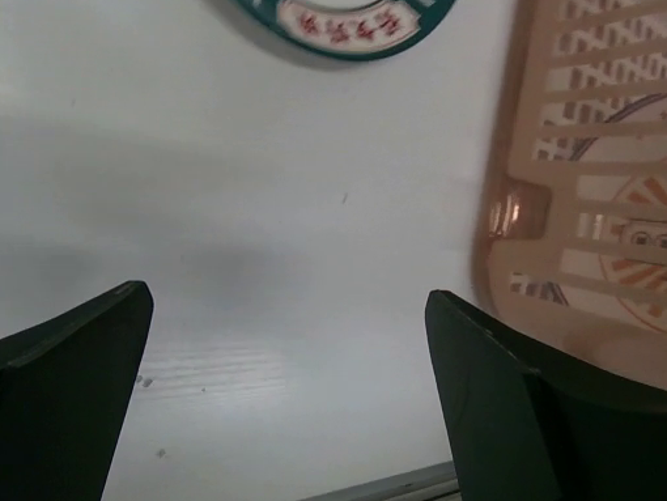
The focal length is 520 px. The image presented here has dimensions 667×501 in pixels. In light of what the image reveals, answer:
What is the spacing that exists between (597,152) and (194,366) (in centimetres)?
24.8

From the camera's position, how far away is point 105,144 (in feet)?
0.665

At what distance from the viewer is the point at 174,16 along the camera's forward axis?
210 millimetres

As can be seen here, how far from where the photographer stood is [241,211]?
0.248 metres

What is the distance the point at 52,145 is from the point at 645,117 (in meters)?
0.285

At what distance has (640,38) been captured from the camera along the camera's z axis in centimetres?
28.2

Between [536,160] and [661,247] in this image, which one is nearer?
[661,247]

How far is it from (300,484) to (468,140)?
24.2 cm

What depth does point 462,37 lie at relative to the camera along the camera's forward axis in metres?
0.322

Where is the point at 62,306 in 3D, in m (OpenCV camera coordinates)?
(-0.111, 0.023, 0.204)

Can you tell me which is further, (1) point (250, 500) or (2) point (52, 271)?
(1) point (250, 500)

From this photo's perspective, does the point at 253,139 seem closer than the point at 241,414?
Yes

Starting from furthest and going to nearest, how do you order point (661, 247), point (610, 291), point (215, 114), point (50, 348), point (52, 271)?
point (610, 291) → point (661, 247) → point (215, 114) → point (52, 271) → point (50, 348)

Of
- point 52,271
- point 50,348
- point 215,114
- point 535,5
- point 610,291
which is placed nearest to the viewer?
point 50,348

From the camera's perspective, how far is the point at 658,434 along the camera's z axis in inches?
2.08

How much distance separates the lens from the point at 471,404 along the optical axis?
11.1cm

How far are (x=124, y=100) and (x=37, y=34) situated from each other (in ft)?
0.125

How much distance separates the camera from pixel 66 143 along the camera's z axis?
0.635 ft

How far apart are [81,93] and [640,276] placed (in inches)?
10.69

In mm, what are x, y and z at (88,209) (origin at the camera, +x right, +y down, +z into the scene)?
(-100, -17, 203)

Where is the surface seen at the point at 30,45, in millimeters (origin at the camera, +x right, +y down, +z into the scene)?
(-111, -75, 180)

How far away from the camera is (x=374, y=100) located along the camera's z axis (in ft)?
0.942

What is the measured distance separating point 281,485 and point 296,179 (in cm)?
17.6
